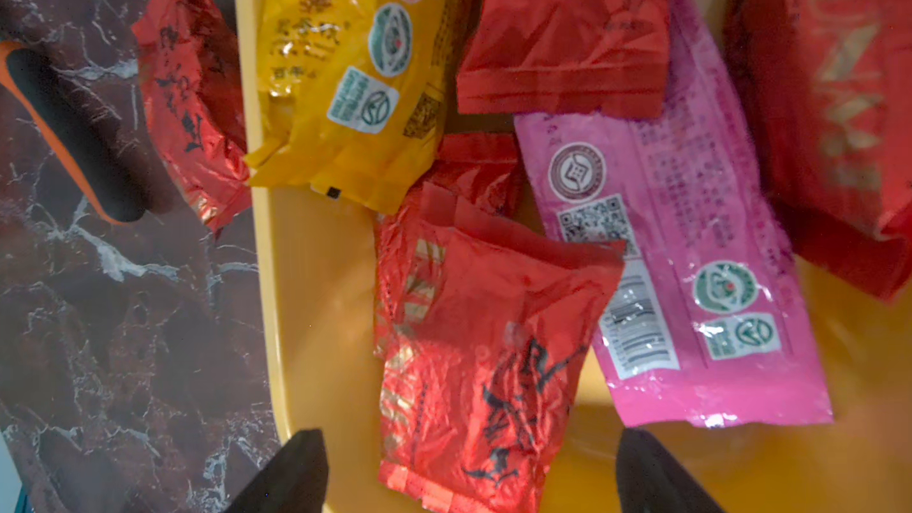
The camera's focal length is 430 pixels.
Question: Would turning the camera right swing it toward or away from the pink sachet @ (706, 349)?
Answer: Toward.

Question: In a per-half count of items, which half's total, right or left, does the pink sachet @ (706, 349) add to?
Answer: Right.

